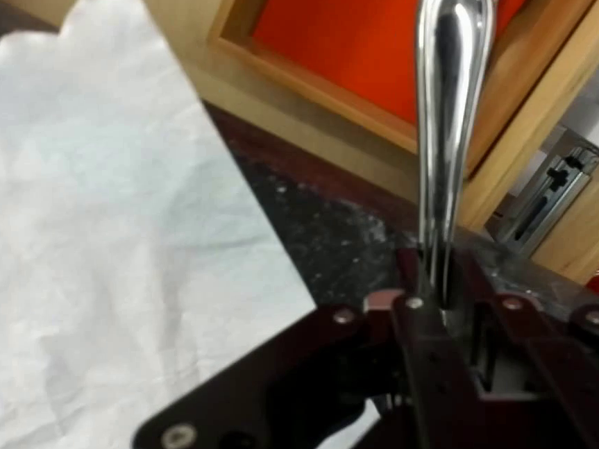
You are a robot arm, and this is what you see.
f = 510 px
Which sits in front relative to the camera, the surface at 450,146 or the surface at 288,209?
It looks like the surface at 450,146 is nearer.

Compute the depth of the knife near 448,100 in camera coordinates. (Unit: cm)
The depth is 15.0 cm.

From the camera, how far is the surface at 5,399, in cm?
That's 23.0 cm.

the depth at the surface at 189,438, in cm?
It's 8.4 cm away.

How much distance separates the camera from the surface at 466,268, in cm?
Estimated at 14.8 cm.

Between the surface at 49,366 and the surface at 494,418, which is nearer the lens?
The surface at 494,418 is closer.

